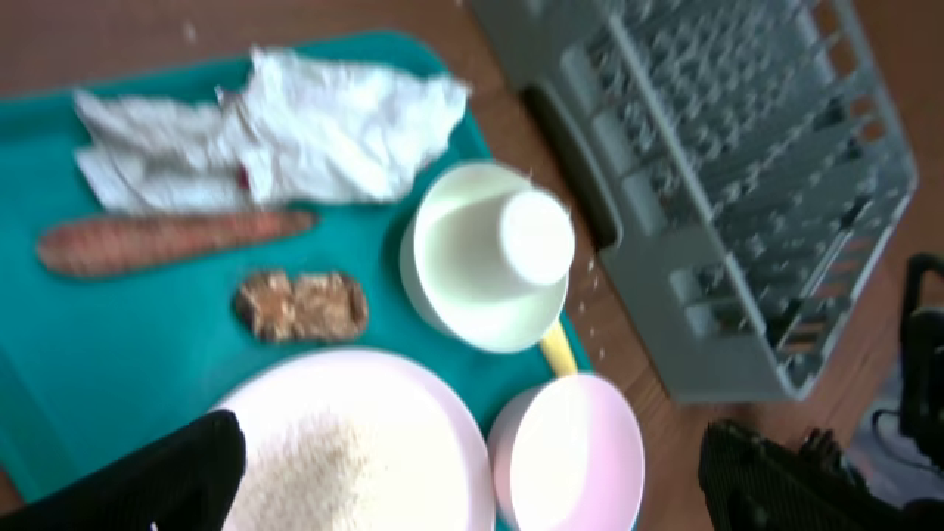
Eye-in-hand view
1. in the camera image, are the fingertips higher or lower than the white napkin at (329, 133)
The fingertips are lower in the camera image.
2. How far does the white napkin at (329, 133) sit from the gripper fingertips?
The gap is 20.5 cm.
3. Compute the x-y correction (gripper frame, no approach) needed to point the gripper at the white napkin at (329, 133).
Move 7.6 cm to the left and 2.4 cm up.
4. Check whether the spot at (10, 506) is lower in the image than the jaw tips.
Yes.
